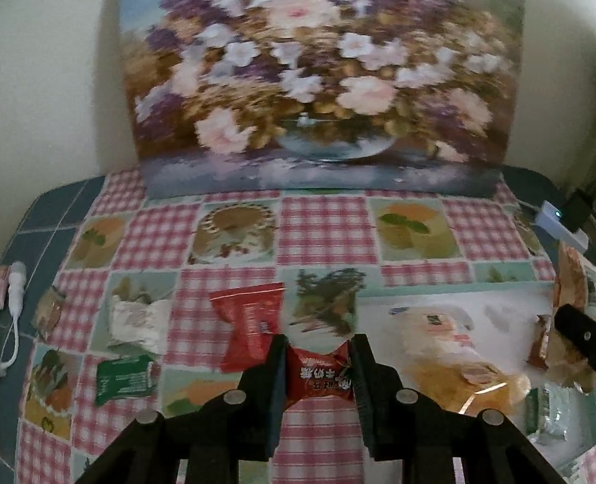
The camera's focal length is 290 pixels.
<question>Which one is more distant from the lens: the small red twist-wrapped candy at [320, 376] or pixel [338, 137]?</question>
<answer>pixel [338, 137]</answer>
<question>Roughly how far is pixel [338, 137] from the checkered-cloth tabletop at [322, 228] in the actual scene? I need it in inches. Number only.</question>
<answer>5.2</answer>
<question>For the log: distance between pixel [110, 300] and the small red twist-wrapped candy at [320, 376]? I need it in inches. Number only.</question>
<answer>12.3</answer>
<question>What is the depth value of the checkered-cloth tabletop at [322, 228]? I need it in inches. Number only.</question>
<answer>15.0</answer>
